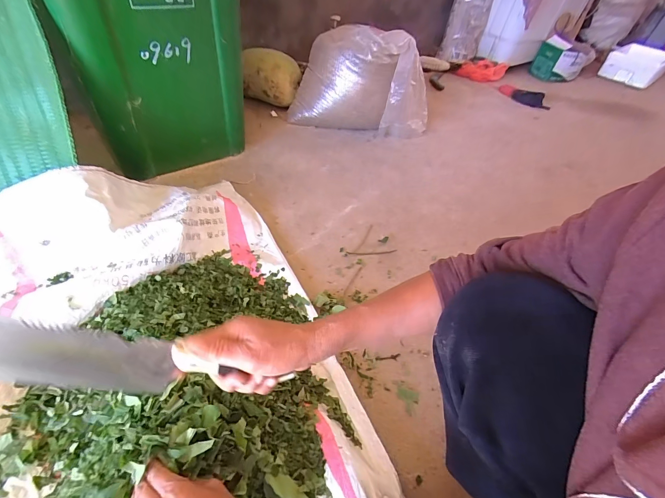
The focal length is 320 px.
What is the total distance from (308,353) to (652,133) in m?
1.73

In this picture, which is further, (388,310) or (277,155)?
(277,155)

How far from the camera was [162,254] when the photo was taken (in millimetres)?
636

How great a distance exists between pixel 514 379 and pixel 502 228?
2.588ft

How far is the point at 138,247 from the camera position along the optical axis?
657mm

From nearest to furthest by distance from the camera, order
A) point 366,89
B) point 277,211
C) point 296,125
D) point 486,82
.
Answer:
point 277,211 → point 366,89 → point 296,125 → point 486,82

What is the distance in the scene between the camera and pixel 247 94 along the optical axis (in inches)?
49.71

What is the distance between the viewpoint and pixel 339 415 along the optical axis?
1.713ft

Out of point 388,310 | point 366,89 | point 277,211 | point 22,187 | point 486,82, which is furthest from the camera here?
point 486,82

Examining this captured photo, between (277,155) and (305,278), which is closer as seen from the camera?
(305,278)

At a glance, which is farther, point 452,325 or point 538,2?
point 538,2

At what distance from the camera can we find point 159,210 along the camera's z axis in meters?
0.72

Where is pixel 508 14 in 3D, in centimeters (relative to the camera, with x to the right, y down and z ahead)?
(71.5, -95.3, 128.3)

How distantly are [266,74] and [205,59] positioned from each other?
0.43 metres

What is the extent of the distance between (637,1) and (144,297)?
234.0cm

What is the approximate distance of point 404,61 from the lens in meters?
0.92

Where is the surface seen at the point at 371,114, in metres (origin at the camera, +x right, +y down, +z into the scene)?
(0.143, -0.500, 1.175)

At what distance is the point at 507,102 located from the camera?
1381 mm

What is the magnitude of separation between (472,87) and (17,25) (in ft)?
5.17

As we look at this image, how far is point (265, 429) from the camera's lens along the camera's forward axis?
0.47 meters

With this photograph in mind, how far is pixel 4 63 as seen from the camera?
0.63 meters

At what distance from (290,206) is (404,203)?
34.1 cm

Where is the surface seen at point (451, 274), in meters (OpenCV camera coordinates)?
(0.136, 0.029, 0.363)
